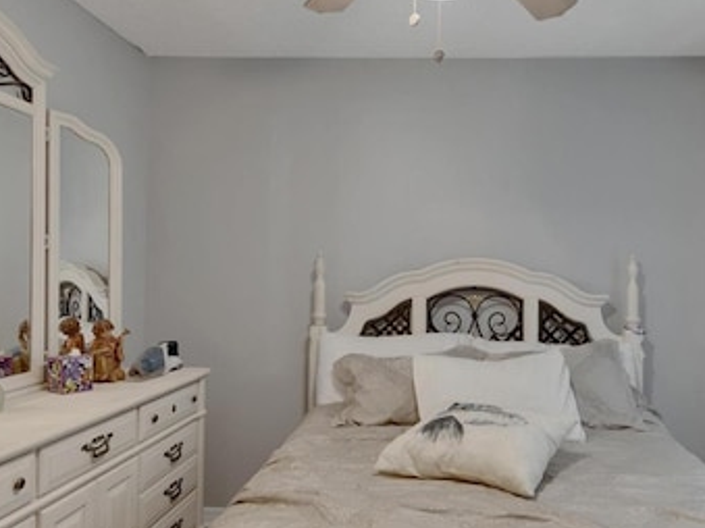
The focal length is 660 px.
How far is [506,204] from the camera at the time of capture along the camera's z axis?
328 centimetres

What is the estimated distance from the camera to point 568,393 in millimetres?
2473

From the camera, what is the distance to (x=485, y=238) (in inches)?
129

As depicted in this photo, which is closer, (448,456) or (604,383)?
(448,456)

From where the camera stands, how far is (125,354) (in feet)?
10.9

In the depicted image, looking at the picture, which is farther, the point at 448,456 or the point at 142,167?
the point at 142,167

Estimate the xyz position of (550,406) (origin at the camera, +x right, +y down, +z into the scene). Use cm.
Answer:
(76, 55, 241)

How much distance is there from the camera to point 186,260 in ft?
11.5

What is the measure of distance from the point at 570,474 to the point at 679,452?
527 millimetres

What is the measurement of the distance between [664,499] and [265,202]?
7.94 feet

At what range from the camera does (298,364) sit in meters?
3.38

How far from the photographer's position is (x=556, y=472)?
6.34 ft

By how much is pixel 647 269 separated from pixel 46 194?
2679 mm

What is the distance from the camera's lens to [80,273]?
287 cm

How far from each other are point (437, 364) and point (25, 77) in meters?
1.80

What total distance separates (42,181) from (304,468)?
4.87ft

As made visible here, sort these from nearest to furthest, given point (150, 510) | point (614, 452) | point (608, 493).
point (608, 493) < point (614, 452) < point (150, 510)

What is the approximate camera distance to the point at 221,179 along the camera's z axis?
3514 mm

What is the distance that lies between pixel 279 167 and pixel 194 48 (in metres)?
0.68

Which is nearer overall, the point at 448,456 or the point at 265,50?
the point at 448,456

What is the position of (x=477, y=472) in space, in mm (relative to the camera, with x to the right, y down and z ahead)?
(360, 602, 1810)

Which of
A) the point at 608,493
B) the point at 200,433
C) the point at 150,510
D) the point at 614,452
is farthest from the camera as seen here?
the point at 200,433

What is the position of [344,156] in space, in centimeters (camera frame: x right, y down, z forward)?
(-2, -53, 342)
